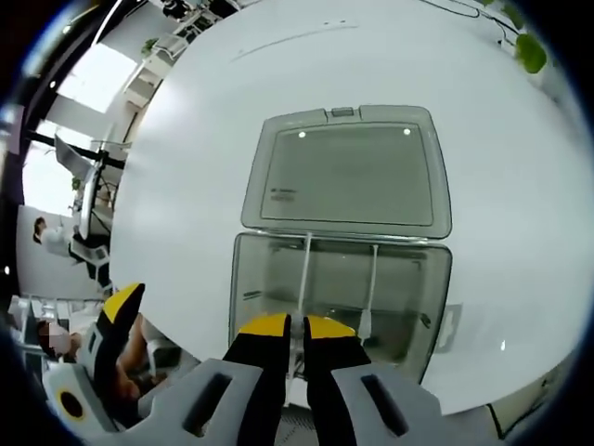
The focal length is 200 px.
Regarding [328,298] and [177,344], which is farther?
[177,344]

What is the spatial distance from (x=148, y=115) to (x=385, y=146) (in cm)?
74.9

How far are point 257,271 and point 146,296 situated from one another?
29.1cm

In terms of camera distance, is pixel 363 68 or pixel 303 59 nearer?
pixel 363 68

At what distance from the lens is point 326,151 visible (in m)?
0.157

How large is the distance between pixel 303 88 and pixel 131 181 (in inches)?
20.02

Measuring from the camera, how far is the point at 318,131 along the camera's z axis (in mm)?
162

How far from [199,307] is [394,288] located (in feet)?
0.766

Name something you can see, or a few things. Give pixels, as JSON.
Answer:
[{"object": "thin clear divider", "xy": [305, 269]}]

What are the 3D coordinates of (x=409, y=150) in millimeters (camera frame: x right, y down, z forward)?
(89, -61, 129)

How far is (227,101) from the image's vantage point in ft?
0.861

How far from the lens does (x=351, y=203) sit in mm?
141

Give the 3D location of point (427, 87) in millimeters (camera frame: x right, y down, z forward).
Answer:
(152, -163, 147)

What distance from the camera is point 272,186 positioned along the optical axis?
0.168 metres

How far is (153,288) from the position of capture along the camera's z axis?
0.274 metres

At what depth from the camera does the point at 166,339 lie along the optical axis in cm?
66.6

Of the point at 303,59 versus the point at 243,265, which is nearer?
the point at 243,265

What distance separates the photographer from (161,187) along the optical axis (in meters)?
0.300
